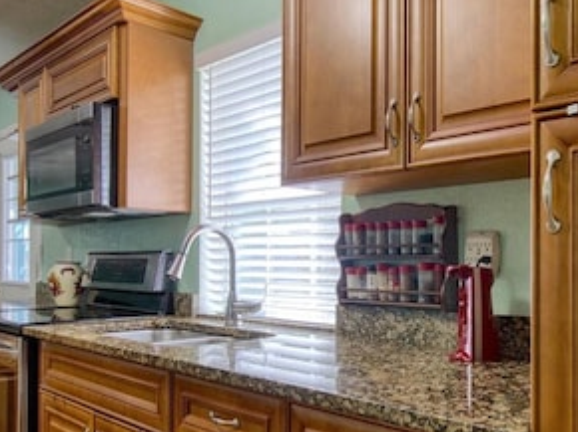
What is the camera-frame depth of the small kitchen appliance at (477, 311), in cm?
144.2
